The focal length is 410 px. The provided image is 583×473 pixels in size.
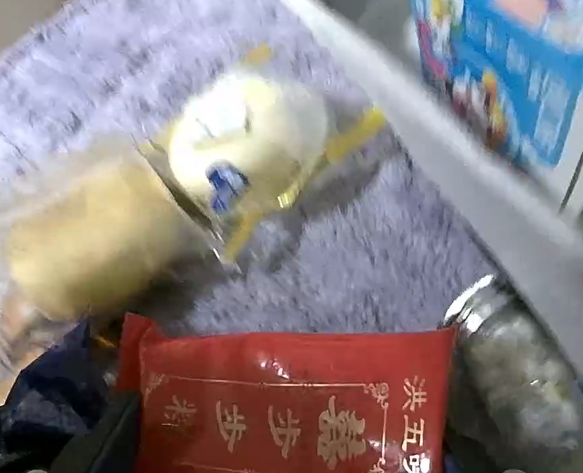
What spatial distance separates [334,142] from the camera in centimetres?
17.3

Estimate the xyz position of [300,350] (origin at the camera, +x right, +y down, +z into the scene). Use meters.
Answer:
(0.002, 0.028, 0.098)

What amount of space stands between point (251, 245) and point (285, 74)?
0.381ft

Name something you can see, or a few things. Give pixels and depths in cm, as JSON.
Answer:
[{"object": "blue box", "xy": [536, 43], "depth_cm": 9.7}, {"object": "grey fabric bin", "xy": [449, 144], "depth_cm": 8.5}]

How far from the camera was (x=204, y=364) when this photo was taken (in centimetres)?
10.3

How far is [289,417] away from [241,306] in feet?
0.28

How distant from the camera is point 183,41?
0.952ft

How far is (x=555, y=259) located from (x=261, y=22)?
0.27 metres

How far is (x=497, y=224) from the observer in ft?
0.31

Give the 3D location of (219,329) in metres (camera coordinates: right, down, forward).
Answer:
(-0.030, 0.039, 0.170)

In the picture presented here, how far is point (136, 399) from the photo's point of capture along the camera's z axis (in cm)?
10.0

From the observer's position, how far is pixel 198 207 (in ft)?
0.59

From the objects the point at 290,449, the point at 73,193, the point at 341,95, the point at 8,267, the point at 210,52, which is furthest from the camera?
the point at 210,52

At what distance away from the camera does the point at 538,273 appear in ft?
0.29

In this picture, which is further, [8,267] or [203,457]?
[8,267]

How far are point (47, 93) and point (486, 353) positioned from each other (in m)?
0.40

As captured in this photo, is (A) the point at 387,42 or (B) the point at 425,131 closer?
(B) the point at 425,131

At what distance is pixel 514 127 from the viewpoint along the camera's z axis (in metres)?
0.13
